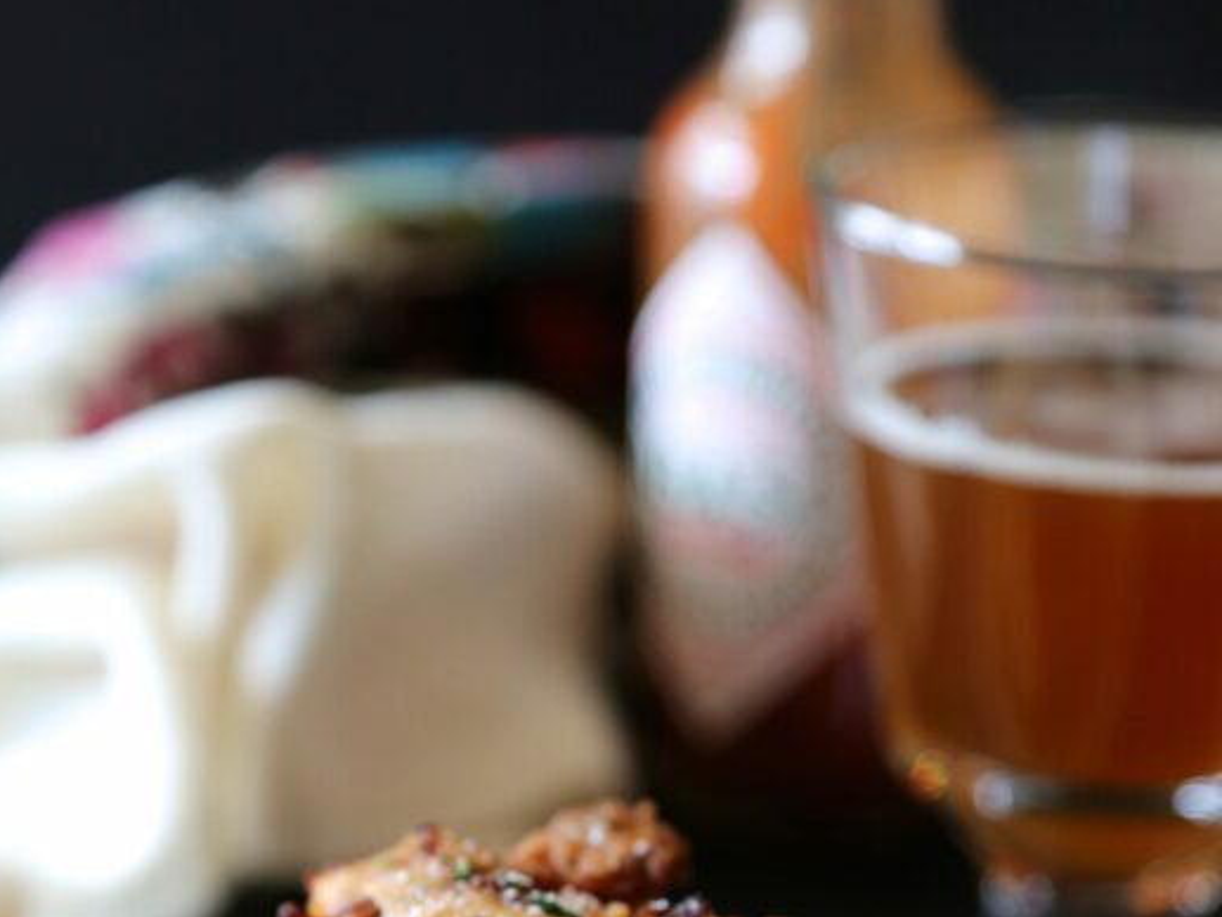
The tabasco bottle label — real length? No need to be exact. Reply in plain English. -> It measures roughly 7 cm.
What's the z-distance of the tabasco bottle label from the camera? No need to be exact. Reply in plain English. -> I'd estimate 63 cm.
